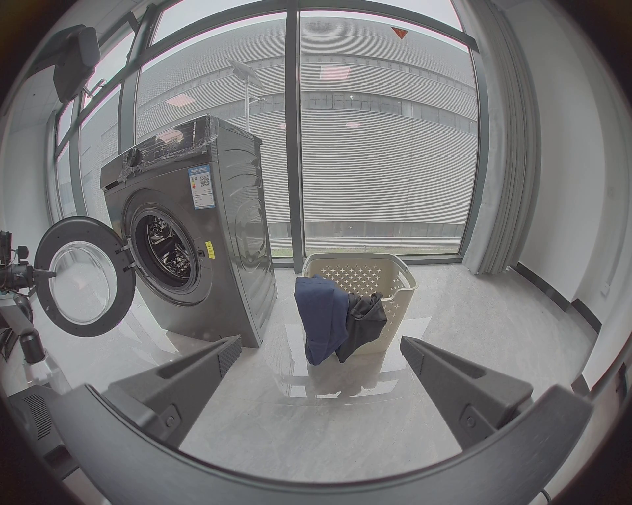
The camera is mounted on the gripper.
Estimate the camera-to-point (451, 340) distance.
About 61.7 centimetres
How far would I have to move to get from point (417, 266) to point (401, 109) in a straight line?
About 116.5 centimetres
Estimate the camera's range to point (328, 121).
About 92.0 centimetres
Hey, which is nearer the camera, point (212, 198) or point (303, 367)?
Point (212, 198)
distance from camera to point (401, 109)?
About 86.2 centimetres
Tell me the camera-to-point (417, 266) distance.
About 125.9 centimetres
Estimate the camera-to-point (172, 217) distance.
About 41.1 centimetres
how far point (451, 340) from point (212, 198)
About 107.9 centimetres
